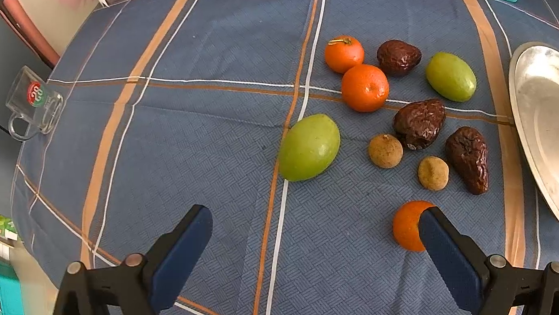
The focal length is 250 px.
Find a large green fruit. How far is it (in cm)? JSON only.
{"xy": [310, 145], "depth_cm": 16.6}
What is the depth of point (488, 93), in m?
0.206
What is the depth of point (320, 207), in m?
0.179
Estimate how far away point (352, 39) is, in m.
0.211
